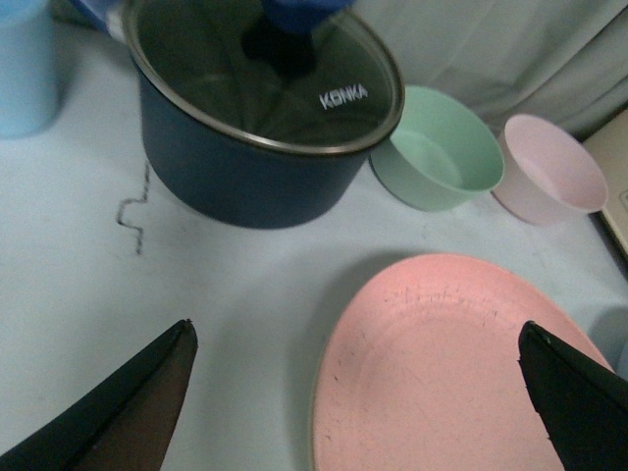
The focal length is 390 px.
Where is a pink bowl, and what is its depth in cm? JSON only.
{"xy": [552, 183], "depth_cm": 42.3}
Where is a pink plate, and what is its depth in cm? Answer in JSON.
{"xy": [422, 392], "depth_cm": 23.8}
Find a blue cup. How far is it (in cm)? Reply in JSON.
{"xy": [29, 93], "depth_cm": 22.7}
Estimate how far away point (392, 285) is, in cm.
25.1
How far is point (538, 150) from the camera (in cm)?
42.0
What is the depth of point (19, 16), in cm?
19.2
